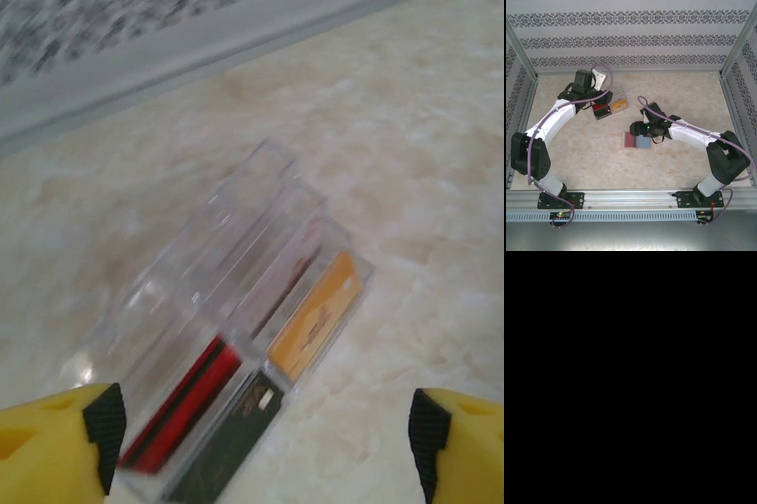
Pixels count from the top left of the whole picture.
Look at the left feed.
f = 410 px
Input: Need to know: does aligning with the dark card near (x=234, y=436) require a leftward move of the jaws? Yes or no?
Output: yes
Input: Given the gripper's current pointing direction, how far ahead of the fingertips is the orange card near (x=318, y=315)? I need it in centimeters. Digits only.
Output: 15.9
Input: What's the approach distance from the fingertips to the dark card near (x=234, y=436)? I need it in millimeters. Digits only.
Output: 103
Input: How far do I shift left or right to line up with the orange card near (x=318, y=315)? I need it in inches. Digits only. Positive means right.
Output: +1.3
